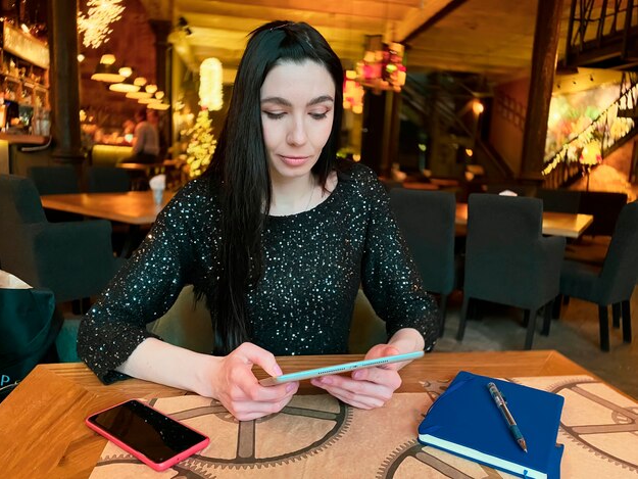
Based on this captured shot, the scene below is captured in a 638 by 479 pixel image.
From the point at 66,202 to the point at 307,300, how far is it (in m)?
3.03

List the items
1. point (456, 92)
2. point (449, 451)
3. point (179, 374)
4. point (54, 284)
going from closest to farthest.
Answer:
point (449, 451), point (179, 374), point (54, 284), point (456, 92)

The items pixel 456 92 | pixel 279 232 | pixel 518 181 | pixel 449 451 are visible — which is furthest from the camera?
pixel 456 92

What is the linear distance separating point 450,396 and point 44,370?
76cm

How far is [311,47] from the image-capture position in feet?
3.51

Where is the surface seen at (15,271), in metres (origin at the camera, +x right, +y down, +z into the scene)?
(-1.73, 0.18, 2.89)

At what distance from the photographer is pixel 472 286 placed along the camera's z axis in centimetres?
336

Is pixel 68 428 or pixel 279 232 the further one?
pixel 279 232

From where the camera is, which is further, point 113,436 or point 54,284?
point 54,284

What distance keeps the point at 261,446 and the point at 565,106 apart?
31.7 ft

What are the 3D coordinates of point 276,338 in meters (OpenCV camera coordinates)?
(-0.10, 0.24, 1.22)

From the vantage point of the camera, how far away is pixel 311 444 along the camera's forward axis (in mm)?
750

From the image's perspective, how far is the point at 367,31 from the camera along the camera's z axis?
950 cm

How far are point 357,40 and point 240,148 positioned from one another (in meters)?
9.49

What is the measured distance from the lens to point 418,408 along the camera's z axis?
0.87 metres

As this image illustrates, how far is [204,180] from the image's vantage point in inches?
48.2

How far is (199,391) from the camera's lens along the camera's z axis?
88 cm

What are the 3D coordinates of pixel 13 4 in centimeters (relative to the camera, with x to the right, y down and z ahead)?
(-358, -275, 593)

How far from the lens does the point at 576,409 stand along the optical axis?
89 cm

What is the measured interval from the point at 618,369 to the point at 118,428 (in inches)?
124

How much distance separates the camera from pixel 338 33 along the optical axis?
370 inches

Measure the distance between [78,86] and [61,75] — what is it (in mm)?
201

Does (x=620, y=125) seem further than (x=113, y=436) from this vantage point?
Yes
